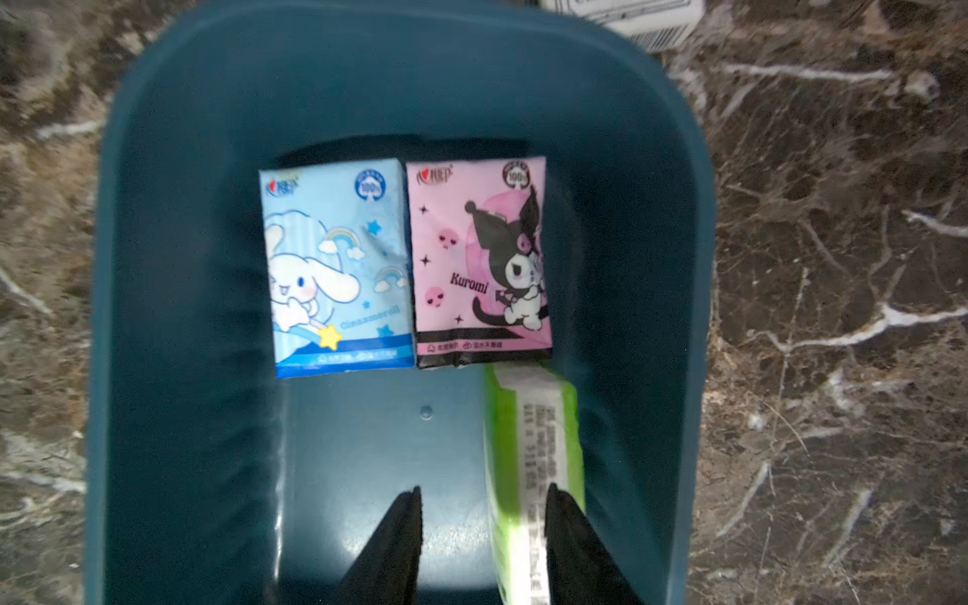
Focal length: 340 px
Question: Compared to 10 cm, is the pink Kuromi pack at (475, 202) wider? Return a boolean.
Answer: False

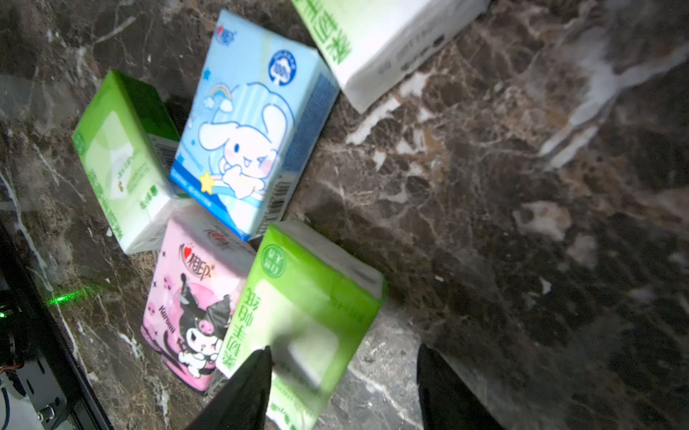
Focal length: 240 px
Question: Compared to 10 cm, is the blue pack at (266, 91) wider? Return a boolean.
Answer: False

